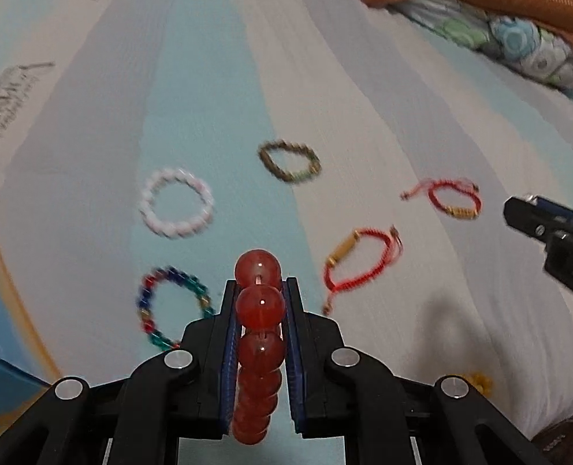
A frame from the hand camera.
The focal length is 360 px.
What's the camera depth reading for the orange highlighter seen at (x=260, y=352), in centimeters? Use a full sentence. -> I don't see the orange highlighter anywhere in the frame.
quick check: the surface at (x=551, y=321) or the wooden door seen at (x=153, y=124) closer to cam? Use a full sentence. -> I can't answer that: there isn't a wooden door in the photo.
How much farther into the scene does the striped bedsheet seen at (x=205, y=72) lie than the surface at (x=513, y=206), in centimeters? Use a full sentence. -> The extra depth of the striped bedsheet seen at (x=205, y=72) over the surface at (x=513, y=206) is 27 cm.
